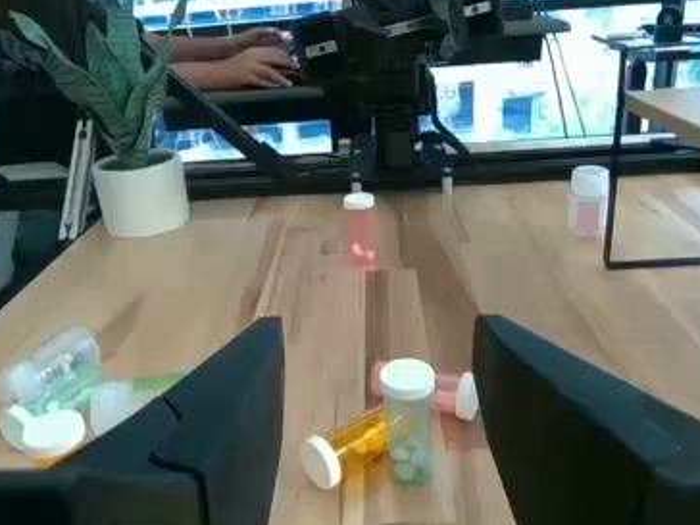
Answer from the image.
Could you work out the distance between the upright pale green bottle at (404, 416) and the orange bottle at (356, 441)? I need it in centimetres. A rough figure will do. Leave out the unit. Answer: 5
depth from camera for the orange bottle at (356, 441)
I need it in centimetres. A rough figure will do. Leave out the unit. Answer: 33
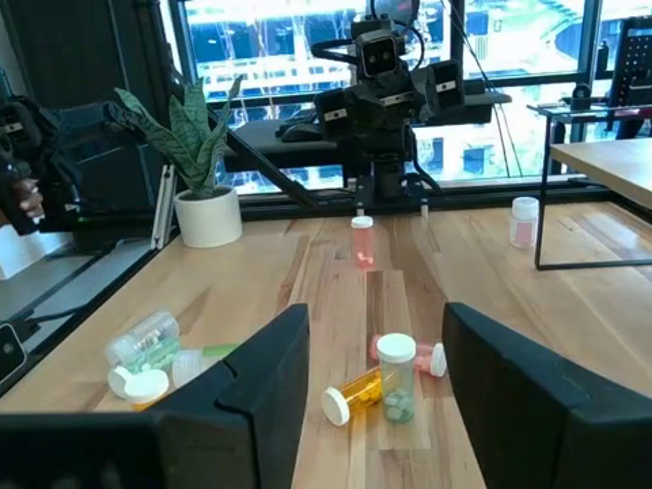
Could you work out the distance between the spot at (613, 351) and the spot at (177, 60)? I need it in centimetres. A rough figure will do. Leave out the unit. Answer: 71
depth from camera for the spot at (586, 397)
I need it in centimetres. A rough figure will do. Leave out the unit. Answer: 6
